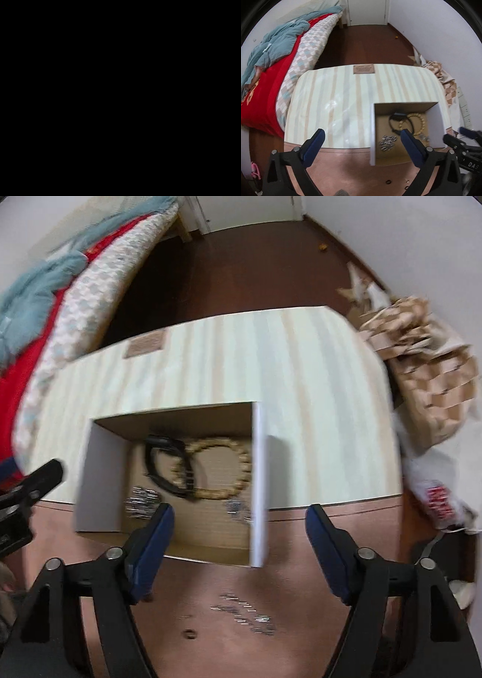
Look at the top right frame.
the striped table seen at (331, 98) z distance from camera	27 centimetres
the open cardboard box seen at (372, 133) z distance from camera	16 centimetres
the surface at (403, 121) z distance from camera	23 centimetres
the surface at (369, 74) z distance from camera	30 centimetres
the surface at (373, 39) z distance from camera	122 centimetres
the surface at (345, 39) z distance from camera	124 centimetres
